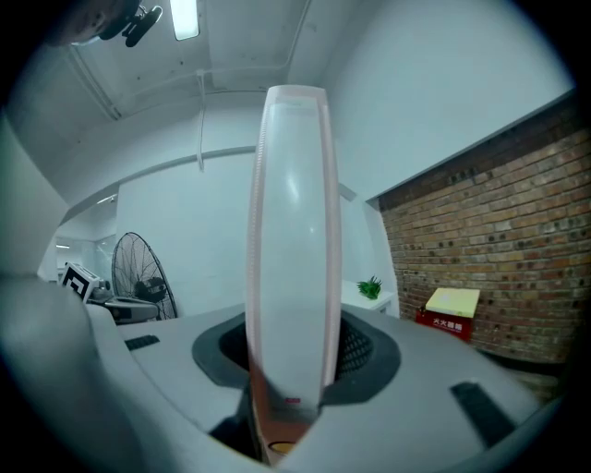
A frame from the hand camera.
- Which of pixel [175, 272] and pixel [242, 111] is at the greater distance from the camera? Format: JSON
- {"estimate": "pixel [242, 111]"}
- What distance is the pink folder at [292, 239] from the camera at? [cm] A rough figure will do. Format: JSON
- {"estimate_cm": 7}
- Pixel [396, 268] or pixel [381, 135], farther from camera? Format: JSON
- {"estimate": "pixel [396, 268]"}
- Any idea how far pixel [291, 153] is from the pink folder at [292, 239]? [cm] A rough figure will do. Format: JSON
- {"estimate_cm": 6}
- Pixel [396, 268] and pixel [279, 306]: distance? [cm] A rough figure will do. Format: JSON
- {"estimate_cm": 144}
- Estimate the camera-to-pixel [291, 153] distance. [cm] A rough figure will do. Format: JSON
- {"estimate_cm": 8}
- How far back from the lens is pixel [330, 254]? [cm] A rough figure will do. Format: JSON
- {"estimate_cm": 7}
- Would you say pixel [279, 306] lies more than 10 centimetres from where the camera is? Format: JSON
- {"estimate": false}
